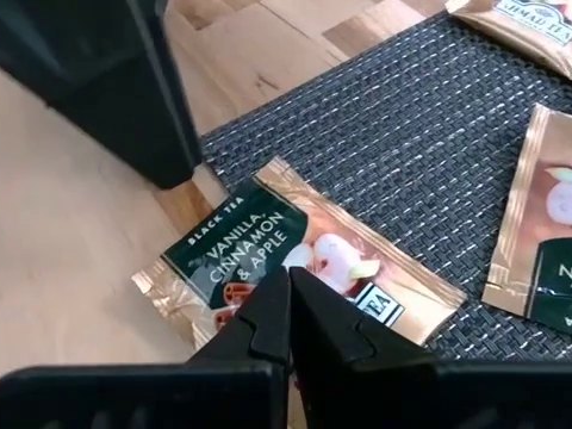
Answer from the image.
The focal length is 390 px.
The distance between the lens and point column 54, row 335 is 0.115 meters.
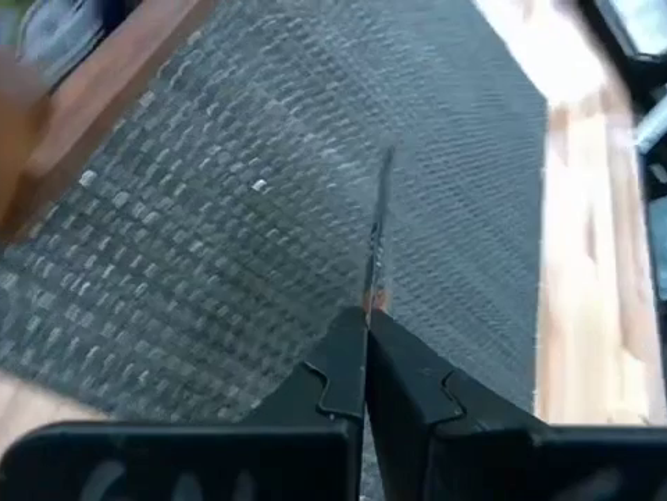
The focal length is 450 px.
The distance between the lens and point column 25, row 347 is 0.105 meters.
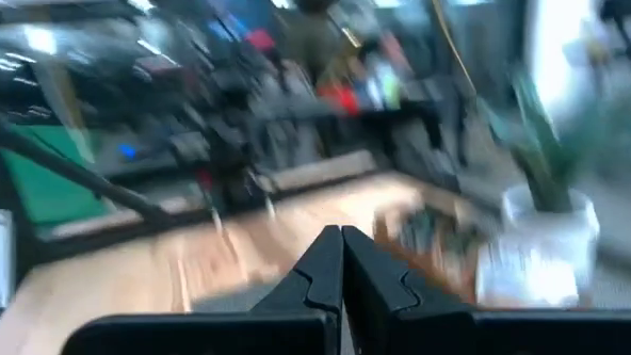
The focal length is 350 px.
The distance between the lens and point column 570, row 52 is 2.341 meters.
